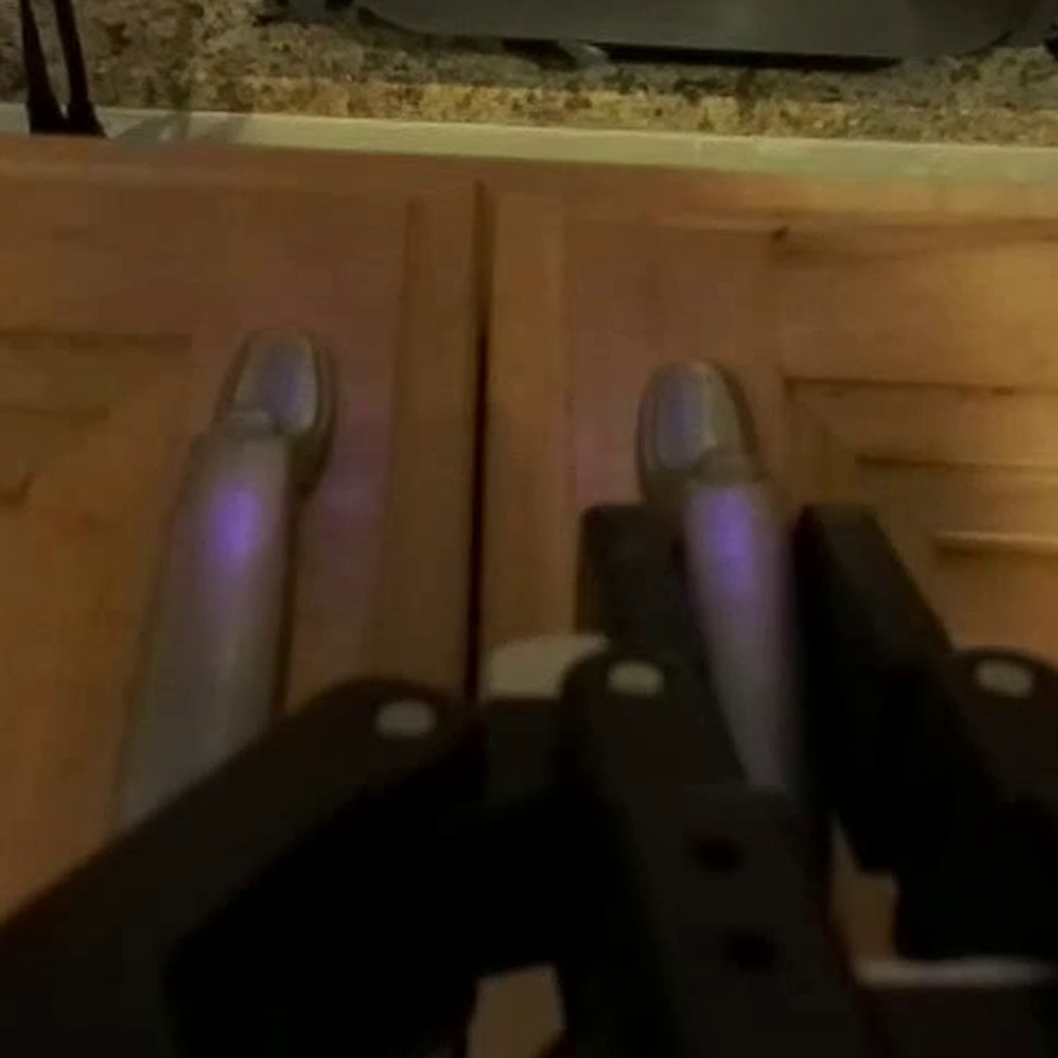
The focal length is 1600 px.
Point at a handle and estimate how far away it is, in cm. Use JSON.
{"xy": [219, 621], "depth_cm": 16.4}
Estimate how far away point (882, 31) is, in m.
0.638
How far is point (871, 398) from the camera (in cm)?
21.3
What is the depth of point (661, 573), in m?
0.150
